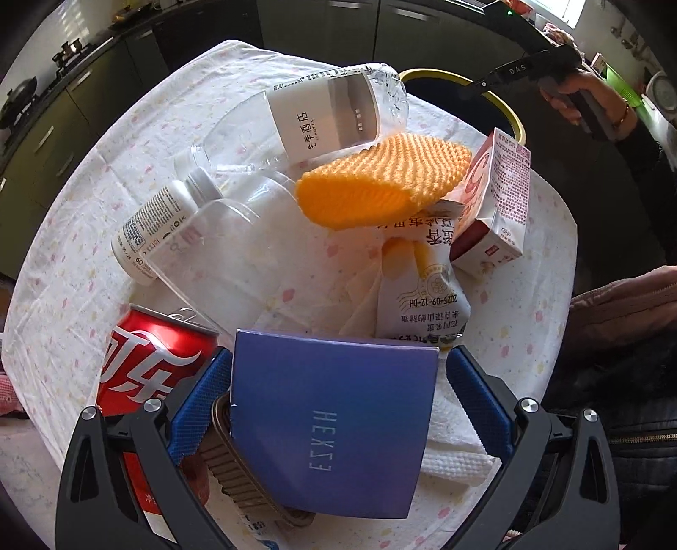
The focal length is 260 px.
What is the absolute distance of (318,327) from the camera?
15.7 centimetres

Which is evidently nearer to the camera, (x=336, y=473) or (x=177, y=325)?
(x=336, y=473)

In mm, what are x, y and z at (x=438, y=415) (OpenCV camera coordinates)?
(65, 87, 141)

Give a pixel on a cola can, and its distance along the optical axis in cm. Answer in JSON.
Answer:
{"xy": [152, 364], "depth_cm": 8.5}

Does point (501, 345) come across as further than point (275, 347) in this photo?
Yes

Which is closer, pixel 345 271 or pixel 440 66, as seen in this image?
pixel 345 271

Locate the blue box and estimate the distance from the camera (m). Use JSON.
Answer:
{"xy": [334, 422], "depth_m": 0.081}

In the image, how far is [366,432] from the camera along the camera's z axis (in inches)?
3.14

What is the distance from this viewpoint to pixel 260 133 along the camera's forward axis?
20.7cm

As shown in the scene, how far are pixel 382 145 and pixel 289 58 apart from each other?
263mm

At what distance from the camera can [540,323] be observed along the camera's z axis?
15.9 cm

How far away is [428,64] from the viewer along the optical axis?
52.4cm

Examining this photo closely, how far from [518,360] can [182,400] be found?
0.203 m

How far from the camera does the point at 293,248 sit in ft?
0.566

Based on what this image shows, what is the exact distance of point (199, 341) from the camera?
0.103 metres

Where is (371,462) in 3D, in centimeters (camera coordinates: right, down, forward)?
(1.3, 6.6, 7.7)

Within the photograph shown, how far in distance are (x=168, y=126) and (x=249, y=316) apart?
253 mm

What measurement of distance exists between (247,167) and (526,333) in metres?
0.259

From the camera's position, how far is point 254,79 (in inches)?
9.55
